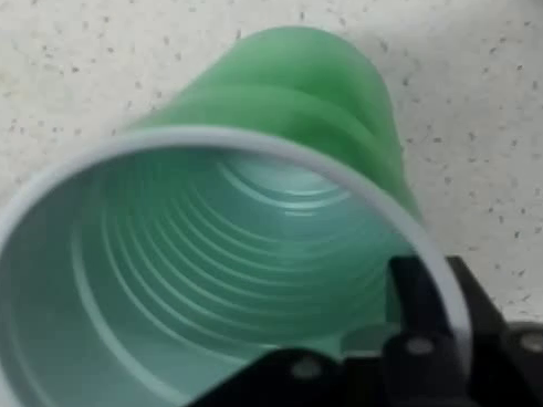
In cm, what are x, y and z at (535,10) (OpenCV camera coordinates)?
(9.0, -6.6, 27.6)

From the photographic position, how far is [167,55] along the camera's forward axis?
0.303 metres

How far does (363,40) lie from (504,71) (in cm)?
5.1

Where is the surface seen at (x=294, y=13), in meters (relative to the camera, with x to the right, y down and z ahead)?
(0.008, -0.067, 0.289)

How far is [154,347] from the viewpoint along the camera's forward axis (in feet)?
0.647

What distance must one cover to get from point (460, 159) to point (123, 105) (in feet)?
0.430

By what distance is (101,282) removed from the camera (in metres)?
0.193

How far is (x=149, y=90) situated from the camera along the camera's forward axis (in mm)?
311

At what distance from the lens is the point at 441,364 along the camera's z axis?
119mm

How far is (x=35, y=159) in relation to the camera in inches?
13.12

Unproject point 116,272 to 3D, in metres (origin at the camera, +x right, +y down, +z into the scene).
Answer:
(-0.038, 0.017, 0.199)

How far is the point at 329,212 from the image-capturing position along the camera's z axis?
0.818ft

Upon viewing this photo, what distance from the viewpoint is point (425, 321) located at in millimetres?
135

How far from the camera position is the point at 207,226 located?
233 millimetres
